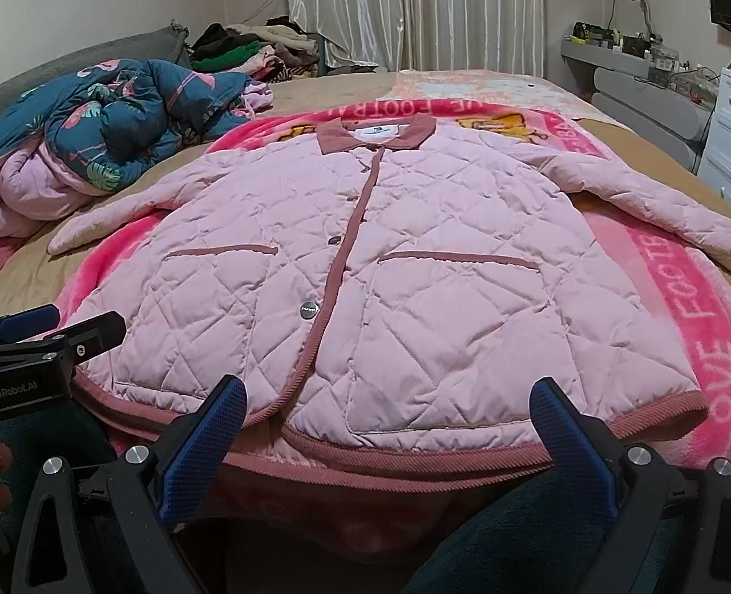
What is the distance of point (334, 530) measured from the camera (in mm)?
238

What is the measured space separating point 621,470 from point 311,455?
0.19 meters

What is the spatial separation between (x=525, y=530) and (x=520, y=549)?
1.2cm

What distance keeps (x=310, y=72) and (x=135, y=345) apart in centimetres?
270.4

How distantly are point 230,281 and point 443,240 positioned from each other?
0.20 metres

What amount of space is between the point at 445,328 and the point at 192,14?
10.203 feet

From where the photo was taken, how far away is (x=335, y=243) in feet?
1.14

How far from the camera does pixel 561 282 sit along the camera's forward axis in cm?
26.2

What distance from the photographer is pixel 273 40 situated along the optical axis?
1.93 meters

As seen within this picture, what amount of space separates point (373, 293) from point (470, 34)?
9.551 ft

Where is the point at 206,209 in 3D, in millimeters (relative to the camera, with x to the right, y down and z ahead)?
(-227, -120, 450)

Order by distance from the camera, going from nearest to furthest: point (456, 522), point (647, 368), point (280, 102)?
point (647, 368) → point (456, 522) → point (280, 102)

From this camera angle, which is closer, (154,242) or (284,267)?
(284,267)

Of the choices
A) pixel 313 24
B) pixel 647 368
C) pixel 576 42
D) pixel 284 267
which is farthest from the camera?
pixel 313 24

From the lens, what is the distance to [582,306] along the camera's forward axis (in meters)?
0.23

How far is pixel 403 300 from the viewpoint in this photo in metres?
0.26

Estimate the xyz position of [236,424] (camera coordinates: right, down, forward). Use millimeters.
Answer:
(-44, 43, 108)

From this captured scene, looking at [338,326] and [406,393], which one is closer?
[406,393]

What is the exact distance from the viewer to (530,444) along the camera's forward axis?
171 mm

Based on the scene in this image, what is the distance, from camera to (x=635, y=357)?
6.67 inches

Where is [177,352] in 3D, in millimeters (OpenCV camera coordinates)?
(-157, 47, 260)

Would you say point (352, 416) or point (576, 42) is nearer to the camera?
point (352, 416)

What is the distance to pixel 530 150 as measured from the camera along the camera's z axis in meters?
0.47
